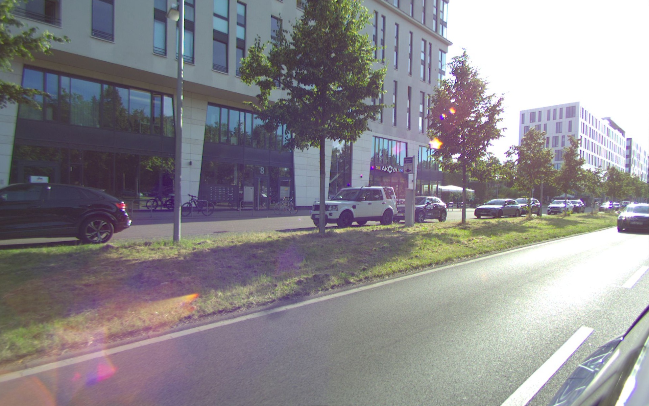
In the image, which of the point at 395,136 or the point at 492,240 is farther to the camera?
the point at 395,136

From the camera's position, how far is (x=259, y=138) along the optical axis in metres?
51.6

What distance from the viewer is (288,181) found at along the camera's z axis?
30.1 meters

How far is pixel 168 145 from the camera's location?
66.8 ft

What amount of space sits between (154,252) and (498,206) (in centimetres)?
2469

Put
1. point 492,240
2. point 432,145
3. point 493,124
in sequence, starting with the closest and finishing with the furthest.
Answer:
point 492,240
point 493,124
point 432,145

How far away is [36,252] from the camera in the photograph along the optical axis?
6757 mm

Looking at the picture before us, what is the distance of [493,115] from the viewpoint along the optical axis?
15846 millimetres

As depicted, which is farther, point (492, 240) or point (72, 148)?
point (72, 148)

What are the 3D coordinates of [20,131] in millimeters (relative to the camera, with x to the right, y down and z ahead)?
(-14264, -3111, 15992)

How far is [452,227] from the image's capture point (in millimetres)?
15412

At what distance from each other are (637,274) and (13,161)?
23110 mm

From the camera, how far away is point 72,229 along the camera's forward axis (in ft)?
27.5

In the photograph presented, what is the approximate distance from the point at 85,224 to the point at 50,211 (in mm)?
770

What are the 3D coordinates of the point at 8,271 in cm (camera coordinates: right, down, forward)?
(-515, 114, 554)

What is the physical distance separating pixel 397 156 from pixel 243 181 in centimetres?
1652

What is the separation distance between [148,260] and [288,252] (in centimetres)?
305

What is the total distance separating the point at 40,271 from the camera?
5700 millimetres

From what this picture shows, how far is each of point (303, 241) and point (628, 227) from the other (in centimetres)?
2085

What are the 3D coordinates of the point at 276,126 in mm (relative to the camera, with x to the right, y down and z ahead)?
(-1414, -2266, 10891)

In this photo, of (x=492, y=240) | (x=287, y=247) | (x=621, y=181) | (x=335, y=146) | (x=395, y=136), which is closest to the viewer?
(x=287, y=247)

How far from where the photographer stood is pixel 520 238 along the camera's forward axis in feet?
38.8

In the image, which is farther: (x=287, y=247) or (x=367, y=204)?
(x=367, y=204)
